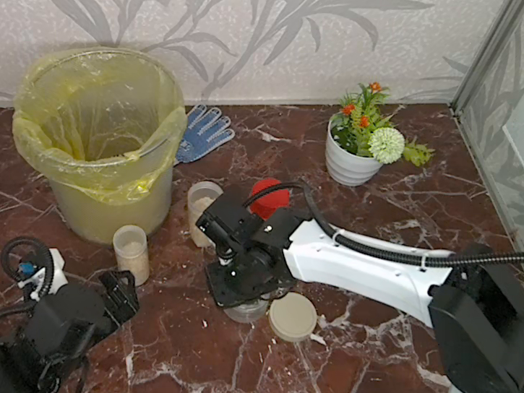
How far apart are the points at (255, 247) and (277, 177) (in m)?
0.476
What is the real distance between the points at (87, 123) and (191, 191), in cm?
24.5
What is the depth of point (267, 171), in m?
1.115
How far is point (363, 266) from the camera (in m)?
0.550
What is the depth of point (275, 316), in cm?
89.6
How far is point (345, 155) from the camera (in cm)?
100.1
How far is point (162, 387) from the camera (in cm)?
84.3
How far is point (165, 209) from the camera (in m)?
1.031
